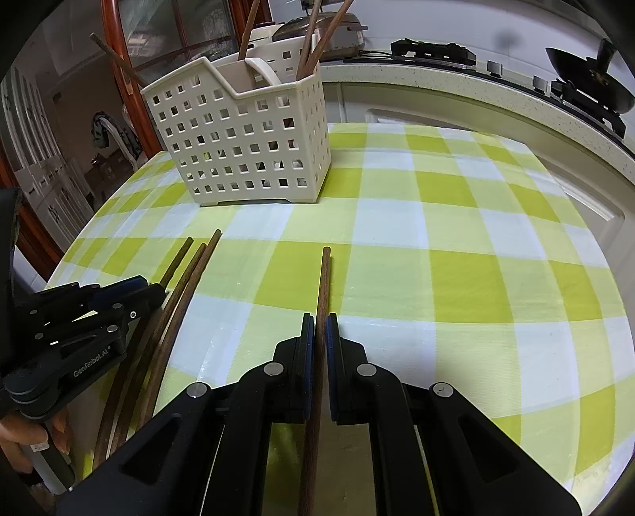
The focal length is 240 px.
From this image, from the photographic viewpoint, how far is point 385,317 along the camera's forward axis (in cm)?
13.6

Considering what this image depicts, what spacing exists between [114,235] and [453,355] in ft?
1.323

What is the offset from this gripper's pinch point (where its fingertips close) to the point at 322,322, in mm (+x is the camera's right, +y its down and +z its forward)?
(0, -3, 6)

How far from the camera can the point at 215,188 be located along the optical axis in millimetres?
221

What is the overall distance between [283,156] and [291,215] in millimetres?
53

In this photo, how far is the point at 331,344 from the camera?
96mm

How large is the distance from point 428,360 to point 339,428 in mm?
58

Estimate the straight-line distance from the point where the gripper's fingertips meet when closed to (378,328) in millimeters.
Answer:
32

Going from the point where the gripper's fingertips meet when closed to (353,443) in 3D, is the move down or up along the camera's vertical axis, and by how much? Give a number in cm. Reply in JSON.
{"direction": "down", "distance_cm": 5.0}

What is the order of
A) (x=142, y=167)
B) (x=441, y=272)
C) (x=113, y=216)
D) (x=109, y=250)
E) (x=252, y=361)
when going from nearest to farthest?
(x=252, y=361) < (x=441, y=272) < (x=109, y=250) < (x=113, y=216) < (x=142, y=167)

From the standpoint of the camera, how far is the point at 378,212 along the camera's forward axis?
0.646 feet

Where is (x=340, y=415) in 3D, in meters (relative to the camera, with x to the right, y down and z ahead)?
(0.006, 0.047, 0.064)

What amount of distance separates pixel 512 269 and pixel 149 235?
35.4cm

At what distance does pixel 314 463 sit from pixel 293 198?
0.200 m

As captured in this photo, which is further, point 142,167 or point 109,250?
point 142,167

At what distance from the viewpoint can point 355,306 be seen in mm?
143

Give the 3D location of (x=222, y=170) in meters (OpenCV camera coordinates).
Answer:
(-0.089, -0.084, 0.202)

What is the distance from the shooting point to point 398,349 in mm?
122

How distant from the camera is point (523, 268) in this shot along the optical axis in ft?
0.451

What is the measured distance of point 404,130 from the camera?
1.044ft

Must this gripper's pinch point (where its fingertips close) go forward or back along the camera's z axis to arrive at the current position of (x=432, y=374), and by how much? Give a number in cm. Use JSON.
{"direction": "back", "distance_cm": 2.0}

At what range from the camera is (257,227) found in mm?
206

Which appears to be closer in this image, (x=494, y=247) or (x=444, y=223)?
(x=494, y=247)

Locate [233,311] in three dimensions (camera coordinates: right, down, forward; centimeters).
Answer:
(-5.7, 3.2, 15.3)

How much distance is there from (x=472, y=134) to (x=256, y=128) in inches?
13.45

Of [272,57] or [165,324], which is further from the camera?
[272,57]

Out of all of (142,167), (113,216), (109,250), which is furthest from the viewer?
(142,167)
